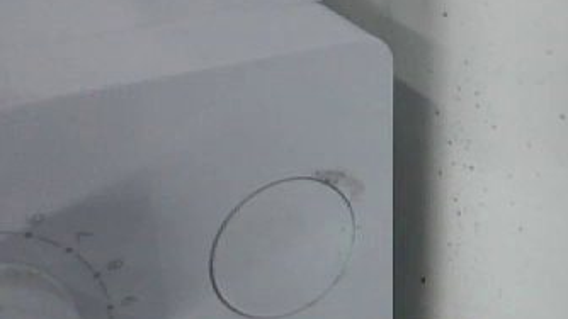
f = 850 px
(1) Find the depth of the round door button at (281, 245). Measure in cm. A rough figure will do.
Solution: About 18 cm from the camera.
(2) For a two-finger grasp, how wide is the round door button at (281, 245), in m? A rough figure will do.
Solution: Somewhere near 0.03 m.
